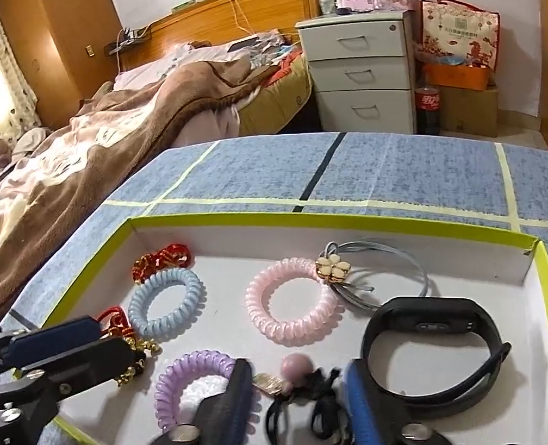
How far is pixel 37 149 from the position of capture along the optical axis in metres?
1.470

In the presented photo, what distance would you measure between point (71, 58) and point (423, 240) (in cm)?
237.2

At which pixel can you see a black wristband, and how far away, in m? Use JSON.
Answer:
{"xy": [433, 356], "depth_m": 0.128}

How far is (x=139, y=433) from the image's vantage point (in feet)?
0.439

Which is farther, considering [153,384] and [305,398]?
[153,384]

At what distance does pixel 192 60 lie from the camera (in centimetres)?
149.2

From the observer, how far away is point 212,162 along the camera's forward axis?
359mm

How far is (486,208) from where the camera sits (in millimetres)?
196

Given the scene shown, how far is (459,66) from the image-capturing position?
1.142 metres

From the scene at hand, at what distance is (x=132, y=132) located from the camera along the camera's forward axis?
2.954 ft

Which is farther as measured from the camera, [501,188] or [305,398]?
[501,188]

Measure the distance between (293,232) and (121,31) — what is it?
95.52 inches

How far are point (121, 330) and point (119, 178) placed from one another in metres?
0.543

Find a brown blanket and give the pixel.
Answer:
(82,149)

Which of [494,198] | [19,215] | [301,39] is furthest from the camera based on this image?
[301,39]

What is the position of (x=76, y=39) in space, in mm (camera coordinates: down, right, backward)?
(-1284, -1299, -1700)

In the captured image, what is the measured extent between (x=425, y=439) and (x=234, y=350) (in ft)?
0.380

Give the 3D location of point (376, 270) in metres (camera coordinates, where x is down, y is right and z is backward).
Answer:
(0.025, 0.056, -0.177)

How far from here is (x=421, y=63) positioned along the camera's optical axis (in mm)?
1224
